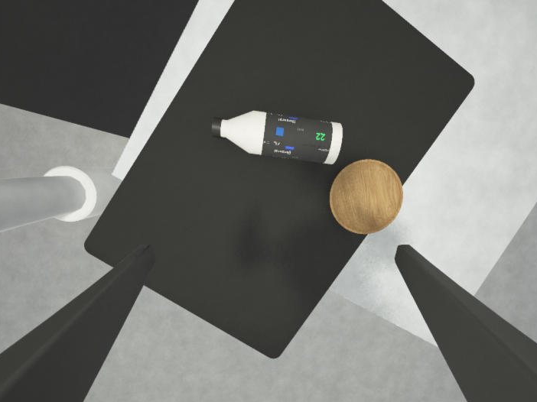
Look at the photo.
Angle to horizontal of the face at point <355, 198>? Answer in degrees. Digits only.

0

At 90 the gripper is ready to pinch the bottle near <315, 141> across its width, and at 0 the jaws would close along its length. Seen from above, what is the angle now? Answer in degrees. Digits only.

8

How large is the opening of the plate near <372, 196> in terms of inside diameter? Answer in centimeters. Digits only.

12.2

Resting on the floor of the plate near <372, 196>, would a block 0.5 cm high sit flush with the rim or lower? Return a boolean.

True

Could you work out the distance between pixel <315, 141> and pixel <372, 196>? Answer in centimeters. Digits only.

15.9

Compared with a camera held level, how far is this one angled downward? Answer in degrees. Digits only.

83

